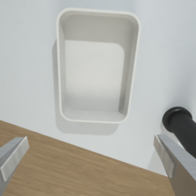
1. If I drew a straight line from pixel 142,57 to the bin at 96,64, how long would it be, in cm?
Best guess: 13.0 cm.
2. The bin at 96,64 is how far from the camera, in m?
0.435 m.
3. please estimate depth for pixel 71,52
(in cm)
Maybe 42.5 cm.
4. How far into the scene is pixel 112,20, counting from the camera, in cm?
39.3 cm or so.
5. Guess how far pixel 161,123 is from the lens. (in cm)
Approximately 50.5 cm.
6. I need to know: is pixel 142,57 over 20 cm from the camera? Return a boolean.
true
